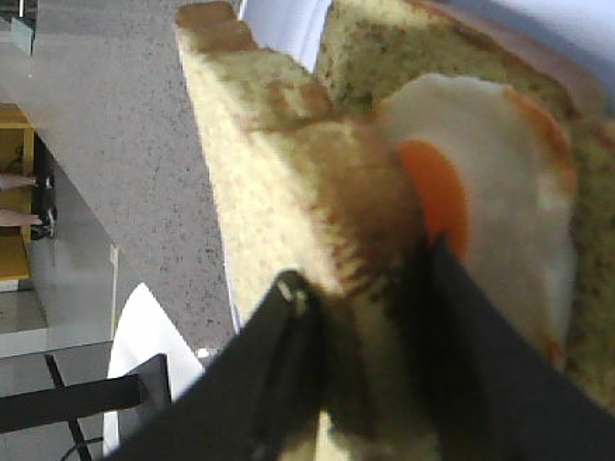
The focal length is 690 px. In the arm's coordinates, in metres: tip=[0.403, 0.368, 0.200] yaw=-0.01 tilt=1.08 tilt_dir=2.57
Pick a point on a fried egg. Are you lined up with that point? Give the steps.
Fried egg: at (475, 194)
Where the gripper would land if lowered straight down: (564, 298)
Error right in the image ~ -0.009 m
Error up in the image ~ 0.021 m
Image right, in the arm's axes = (cos(yaw), sin(yaw)) = (cos(-0.01), sin(-0.01)) = (1.000, -0.010)
Image up, in the arm's axes = (-sin(yaw), cos(yaw)) = (0.010, 1.000)
Move = error right * image right + error up * image up = -0.009 * (1.000, -0.010) + 0.021 * (0.010, 1.000) = (-0.009, 0.021) m
Goal = tip + move = (0.403, 0.368) + (-0.009, 0.021) = (0.394, 0.389) m
Length of the move = sqrt((-0.009)**2 + 0.021**2) = 0.023 m
Lined up (within 0.02 m)? 0.023 >= 0.02, so no
